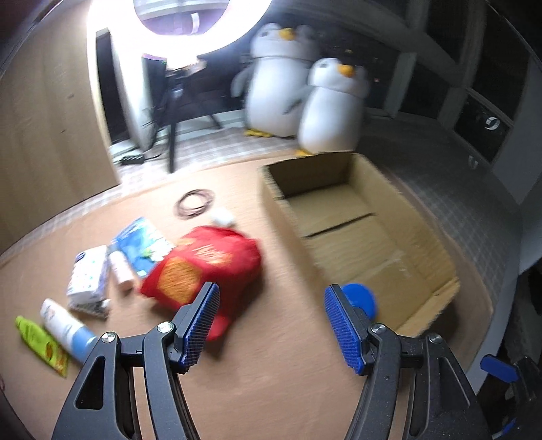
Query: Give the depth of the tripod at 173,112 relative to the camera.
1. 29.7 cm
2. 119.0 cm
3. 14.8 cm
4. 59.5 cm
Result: 1
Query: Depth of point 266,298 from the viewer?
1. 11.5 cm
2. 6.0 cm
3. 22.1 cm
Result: 3
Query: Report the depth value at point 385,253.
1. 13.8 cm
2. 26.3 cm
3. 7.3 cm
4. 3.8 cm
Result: 2
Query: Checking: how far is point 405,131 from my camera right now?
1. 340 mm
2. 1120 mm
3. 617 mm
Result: 3
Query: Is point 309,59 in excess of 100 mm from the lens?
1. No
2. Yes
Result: 2
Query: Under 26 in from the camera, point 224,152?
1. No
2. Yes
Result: 2
